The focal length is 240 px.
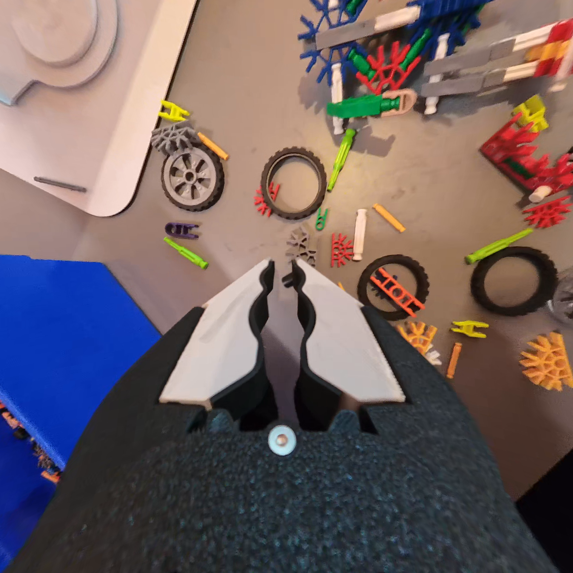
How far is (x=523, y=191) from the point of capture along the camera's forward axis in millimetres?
147

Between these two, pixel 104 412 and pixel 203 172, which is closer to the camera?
pixel 104 412

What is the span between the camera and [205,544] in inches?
1.51

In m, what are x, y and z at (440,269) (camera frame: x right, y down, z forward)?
(0.103, -0.011, 0.161)

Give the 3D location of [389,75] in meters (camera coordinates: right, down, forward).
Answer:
(0.057, -0.116, 0.132)

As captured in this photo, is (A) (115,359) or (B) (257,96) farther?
(B) (257,96)

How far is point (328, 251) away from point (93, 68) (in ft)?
0.658

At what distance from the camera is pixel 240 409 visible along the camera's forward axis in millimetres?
71

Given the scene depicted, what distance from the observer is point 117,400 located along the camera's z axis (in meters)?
0.062

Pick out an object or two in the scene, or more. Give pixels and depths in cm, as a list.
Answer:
- grey connector (300,246): 17.0 cm
- grey wheel (192,179): 17.3 cm
- blue bin (62,341): 11.6 cm
- white board (93,93): 16.9 cm

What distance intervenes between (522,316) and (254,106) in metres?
0.225

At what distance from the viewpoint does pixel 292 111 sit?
157mm

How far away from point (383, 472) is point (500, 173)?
0.184 meters

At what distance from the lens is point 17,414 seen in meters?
0.086

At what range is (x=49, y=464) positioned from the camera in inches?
8.30

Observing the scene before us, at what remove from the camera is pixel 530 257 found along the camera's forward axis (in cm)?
15.1

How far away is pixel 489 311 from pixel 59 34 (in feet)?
1.107

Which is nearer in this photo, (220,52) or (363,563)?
(363,563)
